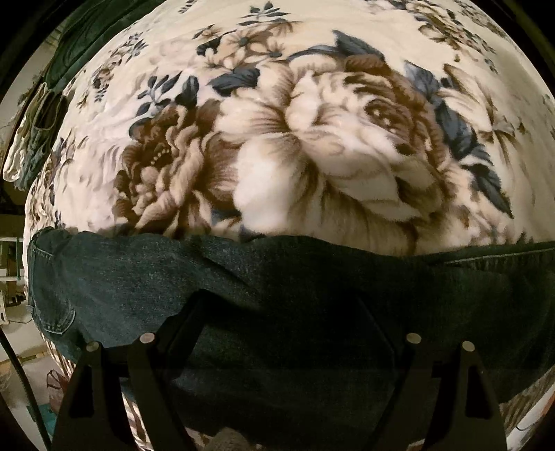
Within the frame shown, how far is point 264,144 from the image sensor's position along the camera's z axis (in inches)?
5.58

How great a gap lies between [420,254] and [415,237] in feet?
0.04

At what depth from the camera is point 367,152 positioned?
0.13m

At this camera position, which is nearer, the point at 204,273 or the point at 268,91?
the point at 204,273

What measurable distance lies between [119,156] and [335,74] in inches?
9.43

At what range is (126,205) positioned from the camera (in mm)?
173

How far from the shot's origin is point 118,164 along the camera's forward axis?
0.18m

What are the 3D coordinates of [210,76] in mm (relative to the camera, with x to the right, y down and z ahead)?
(-74, -166, 166)

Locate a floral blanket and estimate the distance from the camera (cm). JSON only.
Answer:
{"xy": [312, 138], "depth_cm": 13.8}

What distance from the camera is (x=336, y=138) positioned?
0.442 ft

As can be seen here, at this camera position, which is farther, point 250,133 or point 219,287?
point 250,133

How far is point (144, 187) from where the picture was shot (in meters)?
0.17

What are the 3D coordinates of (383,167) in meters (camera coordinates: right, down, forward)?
(0.072, -0.046, 0.128)

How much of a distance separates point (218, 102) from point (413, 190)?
17.7cm

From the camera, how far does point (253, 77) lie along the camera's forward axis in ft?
0.50

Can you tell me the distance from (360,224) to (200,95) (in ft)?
0.62

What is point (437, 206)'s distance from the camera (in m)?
0.12

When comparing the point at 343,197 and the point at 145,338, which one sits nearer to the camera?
the point at 145,338

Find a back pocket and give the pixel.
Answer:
(52,312)
